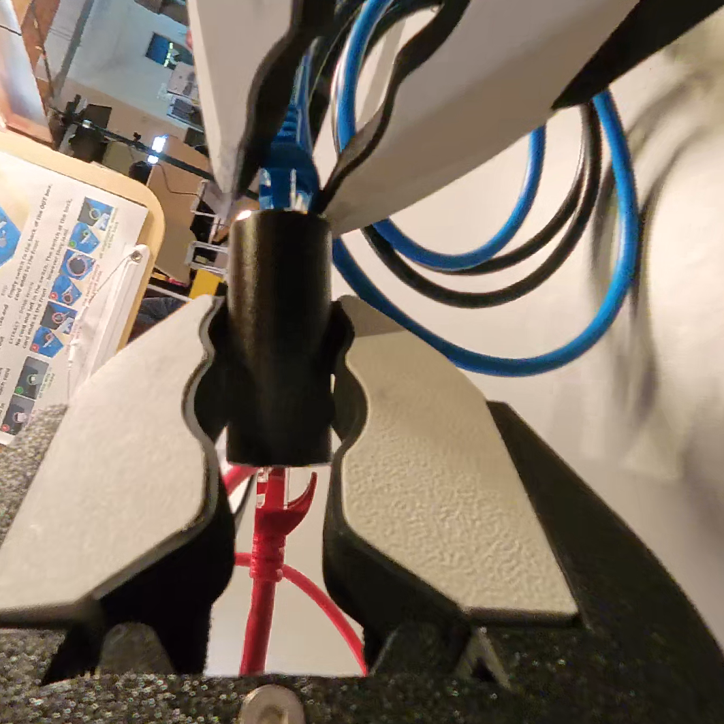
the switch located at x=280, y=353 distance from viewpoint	0.108 metres.
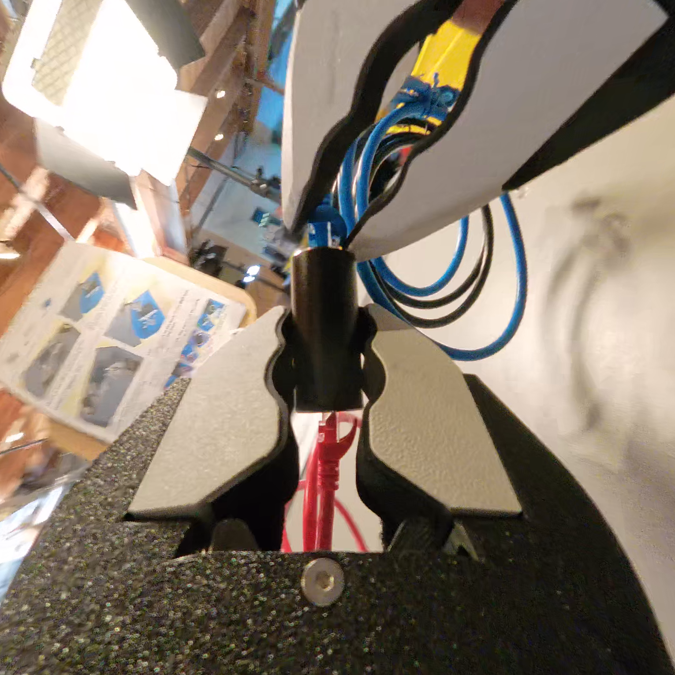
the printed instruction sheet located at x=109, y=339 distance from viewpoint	0.572 metres.
